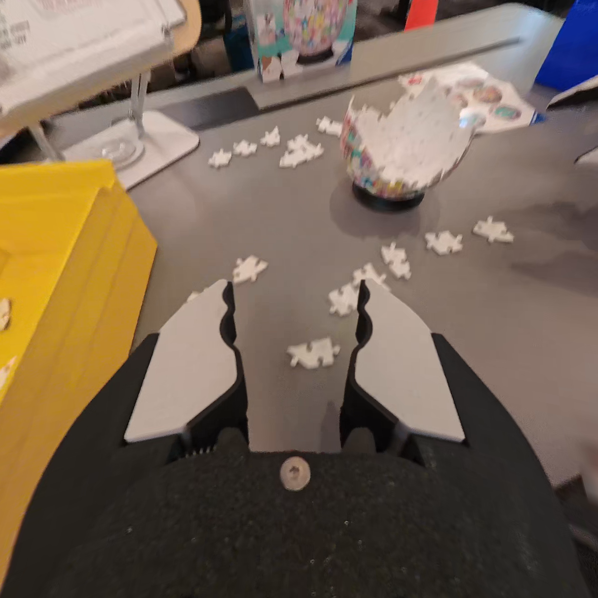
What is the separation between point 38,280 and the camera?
28.7 cm

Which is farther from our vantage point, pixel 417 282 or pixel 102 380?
pixel 417 282

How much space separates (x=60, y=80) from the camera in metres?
0.237

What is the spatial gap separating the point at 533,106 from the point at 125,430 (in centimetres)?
63.4

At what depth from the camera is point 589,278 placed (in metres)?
0.253

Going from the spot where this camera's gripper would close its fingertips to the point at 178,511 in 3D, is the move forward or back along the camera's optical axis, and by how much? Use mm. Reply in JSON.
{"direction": "back", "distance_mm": 99}

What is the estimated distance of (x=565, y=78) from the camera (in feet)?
1.298

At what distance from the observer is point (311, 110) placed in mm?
434

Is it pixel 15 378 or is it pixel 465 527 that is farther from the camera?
pixel 15 378

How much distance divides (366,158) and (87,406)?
27.4 centimetres

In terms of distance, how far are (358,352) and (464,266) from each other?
0.250m

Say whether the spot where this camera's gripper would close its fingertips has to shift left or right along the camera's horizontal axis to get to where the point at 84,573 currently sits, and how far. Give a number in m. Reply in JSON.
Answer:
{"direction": "left", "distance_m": 0.031}

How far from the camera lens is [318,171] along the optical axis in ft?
1.171

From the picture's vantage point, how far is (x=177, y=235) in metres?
0.314

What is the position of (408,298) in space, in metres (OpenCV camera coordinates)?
(0.111, 0.000, 0.255)

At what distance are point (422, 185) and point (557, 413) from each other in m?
0.229

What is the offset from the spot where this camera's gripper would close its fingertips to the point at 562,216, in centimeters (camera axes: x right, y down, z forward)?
(30.7, -8.6, 14.8)

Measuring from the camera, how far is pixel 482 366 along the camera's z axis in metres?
0.219

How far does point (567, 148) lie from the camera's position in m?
0.346

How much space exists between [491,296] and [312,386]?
199mm

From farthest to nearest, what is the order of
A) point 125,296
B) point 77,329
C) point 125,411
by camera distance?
point 125,296 > point 77,329 > point 125,411

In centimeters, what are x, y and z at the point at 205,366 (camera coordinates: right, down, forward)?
(-2.8, 2.1, 7.6)

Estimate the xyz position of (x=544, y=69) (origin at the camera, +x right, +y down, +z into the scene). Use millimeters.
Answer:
(401, -374, 409)

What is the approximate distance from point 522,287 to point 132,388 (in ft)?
1.081

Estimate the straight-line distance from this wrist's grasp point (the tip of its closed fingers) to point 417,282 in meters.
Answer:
0.173

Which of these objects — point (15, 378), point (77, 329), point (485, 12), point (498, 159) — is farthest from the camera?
point (485, 12)

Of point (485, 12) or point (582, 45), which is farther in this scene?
point (485, 12)
